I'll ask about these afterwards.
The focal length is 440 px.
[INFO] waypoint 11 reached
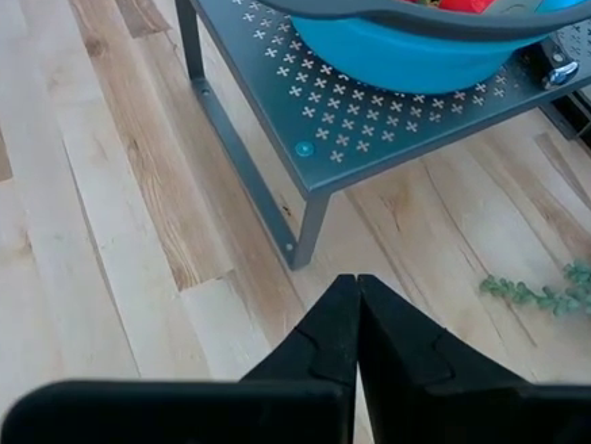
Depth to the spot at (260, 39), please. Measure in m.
About 0.262 m.
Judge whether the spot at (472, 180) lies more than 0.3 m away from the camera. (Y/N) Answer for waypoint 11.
Y
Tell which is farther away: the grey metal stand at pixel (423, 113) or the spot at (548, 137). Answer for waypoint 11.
I'd go with the spot at (548, 137).
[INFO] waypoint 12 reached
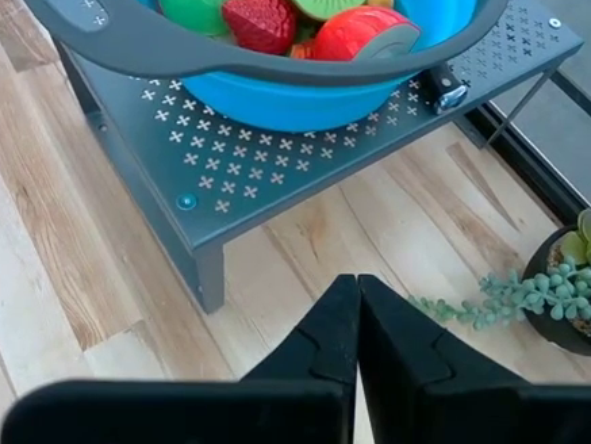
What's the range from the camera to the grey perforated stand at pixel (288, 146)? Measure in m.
It's roughly 0.239 m from the lens.
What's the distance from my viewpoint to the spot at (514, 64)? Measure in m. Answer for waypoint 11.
Roughly 0.266 m from the viewpoint.
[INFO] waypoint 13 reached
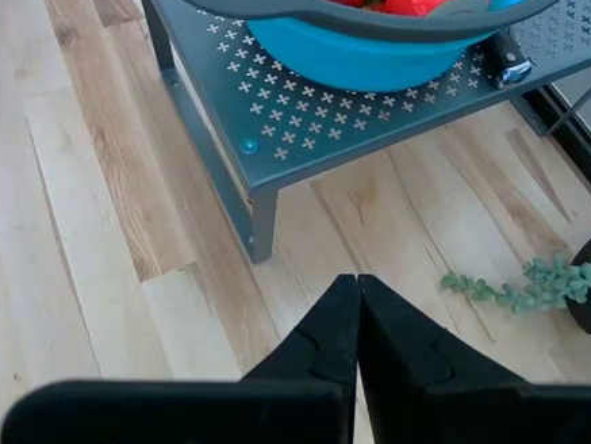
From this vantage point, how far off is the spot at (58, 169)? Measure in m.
0.372 m.
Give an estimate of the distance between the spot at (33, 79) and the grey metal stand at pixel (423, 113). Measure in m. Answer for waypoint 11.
Around 0.360 m, point to point.
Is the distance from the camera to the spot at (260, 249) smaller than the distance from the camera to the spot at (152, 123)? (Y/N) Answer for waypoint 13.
Y
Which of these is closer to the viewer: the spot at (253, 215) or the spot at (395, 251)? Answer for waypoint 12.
The spot at (253, 215) is closer to the camera.
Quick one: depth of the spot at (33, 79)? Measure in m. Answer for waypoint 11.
It's roughly 0.410 m from the lens.
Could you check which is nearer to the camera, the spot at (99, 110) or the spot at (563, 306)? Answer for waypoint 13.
That's the spot at (563, 306).
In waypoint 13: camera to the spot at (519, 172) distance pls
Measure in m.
Maybe 0.402 m.
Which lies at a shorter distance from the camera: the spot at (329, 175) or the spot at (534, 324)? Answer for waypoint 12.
That would be the spot at (329, 175).
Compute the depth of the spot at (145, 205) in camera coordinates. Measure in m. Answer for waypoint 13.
The depth is 0.364 m.
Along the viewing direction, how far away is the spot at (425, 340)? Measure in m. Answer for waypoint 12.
Close to 0.069 m.
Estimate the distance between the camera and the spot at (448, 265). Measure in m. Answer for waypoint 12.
Depth: 0.371 m.
